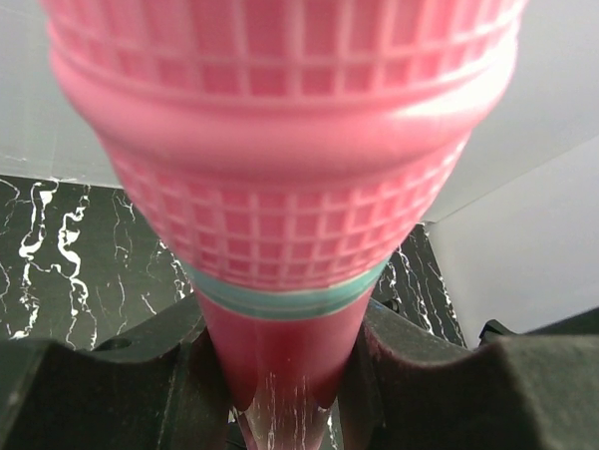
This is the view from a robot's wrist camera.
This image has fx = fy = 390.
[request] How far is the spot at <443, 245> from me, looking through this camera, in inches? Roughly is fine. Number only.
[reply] 36
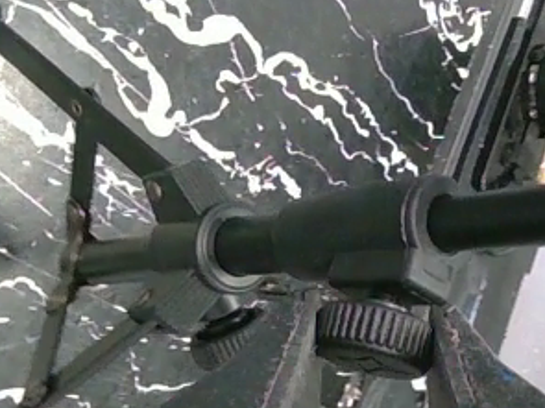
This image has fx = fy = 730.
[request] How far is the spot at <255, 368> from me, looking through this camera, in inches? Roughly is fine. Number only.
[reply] 4
